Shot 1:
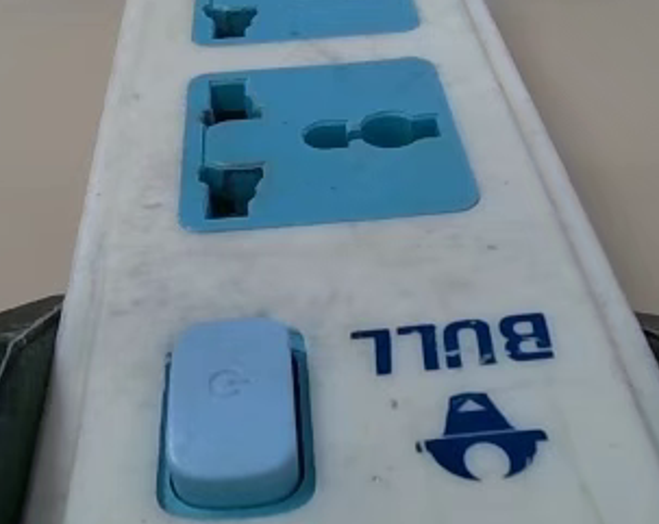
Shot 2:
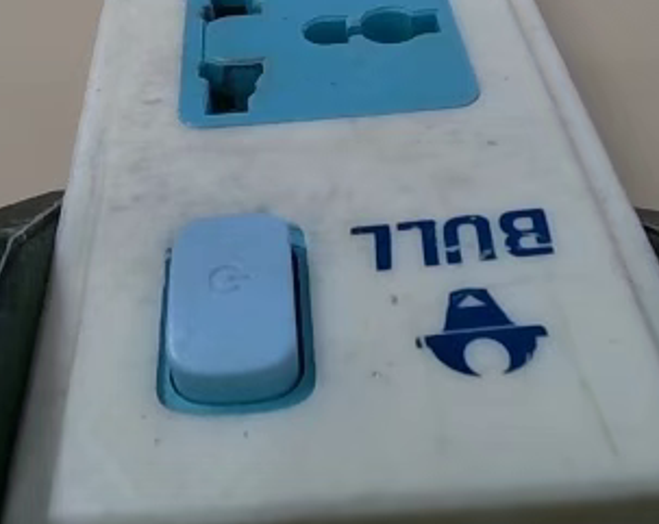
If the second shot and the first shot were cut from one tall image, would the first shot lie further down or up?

Up

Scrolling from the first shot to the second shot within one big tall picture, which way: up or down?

Down

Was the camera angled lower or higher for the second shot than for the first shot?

Lower

